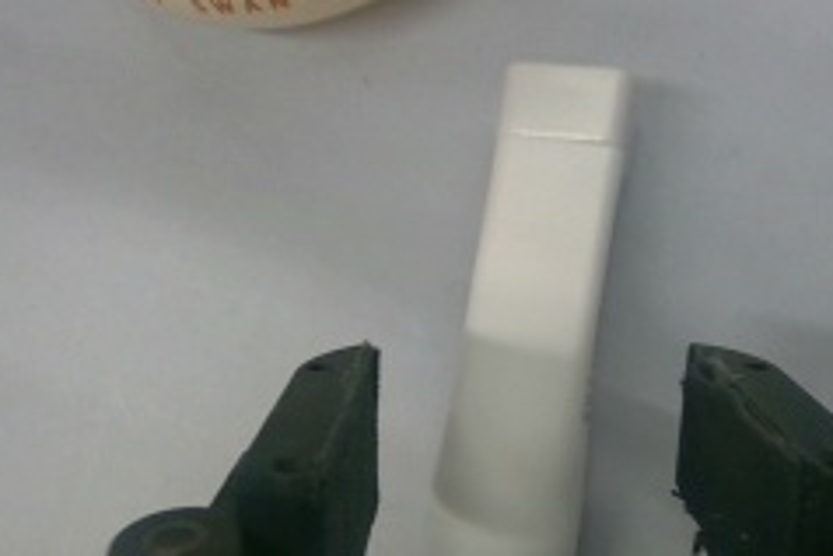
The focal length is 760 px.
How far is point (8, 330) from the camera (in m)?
0.16
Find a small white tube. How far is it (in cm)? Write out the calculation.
Pixel: (537, 291)
Edges: (462, 351), (590, 370)
Span in pixels = sqrt((590 - 462)^2 + (370 - 351)^2) = 129 px
Actual span ≈ 1.9 cm
Depth = focal length * actual span / span in pixels = 760 * 1.9 / 129 = 11.2 cm
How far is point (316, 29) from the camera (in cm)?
14.4
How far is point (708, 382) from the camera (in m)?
0.09
